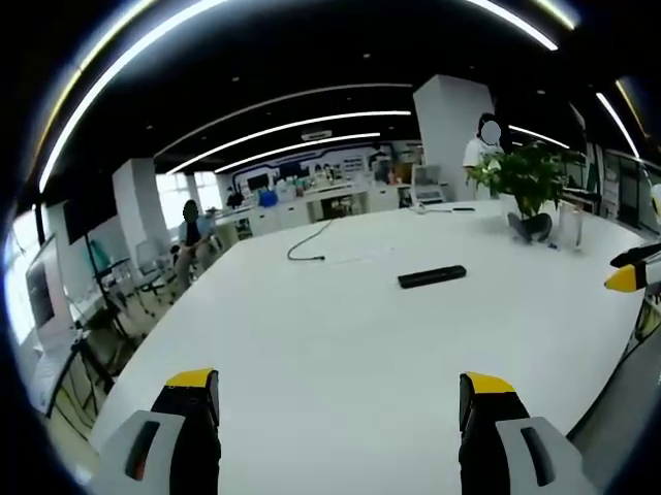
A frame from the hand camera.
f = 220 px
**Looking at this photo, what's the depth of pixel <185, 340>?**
0.36 m

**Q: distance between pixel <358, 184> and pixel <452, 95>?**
1.96 m

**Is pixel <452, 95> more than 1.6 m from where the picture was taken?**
yes

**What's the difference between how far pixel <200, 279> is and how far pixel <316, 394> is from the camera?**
0.45 m

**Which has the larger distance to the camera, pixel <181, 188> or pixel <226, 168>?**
pixel <226, 168>

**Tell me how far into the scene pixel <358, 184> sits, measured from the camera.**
2.99 m

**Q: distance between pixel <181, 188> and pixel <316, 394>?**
4.86 m

